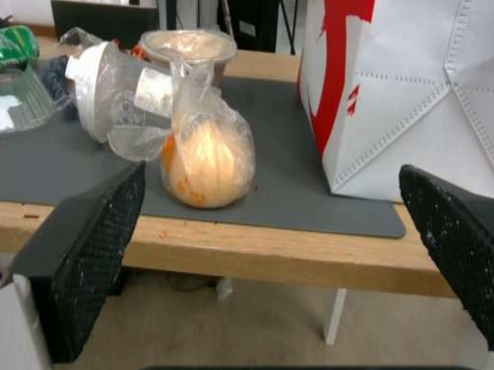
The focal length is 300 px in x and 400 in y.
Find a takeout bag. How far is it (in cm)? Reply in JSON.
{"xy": [432, 57], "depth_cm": 26.4}
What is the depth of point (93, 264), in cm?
8.3
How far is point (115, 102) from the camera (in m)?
0.336
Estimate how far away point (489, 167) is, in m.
0.291
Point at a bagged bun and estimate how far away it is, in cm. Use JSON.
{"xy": [209, 159], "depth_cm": 27.3}
